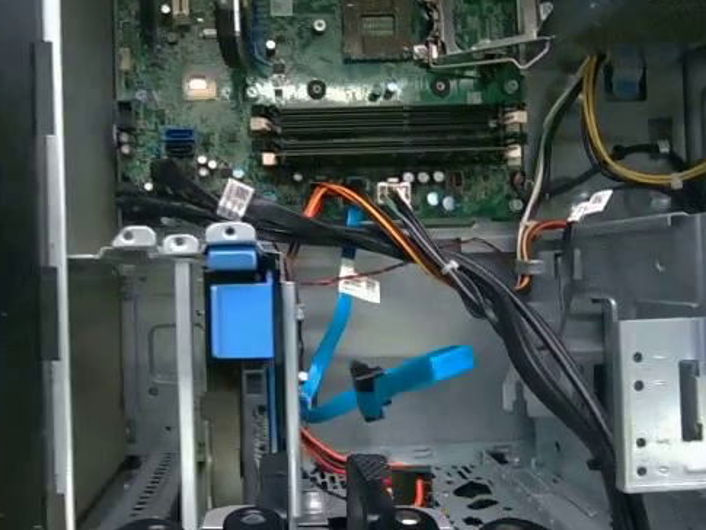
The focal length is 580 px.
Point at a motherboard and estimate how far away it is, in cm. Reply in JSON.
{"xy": [304, 44], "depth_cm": 34.7}
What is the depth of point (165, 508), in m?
0.25
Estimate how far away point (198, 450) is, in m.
0.21
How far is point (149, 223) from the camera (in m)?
0.34
